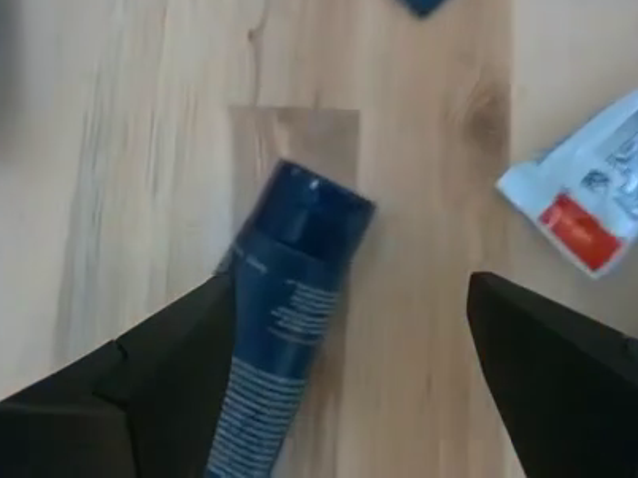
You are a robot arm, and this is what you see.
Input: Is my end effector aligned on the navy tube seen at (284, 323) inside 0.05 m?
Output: Yes
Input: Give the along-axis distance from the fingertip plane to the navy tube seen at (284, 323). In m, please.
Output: 0.013 m
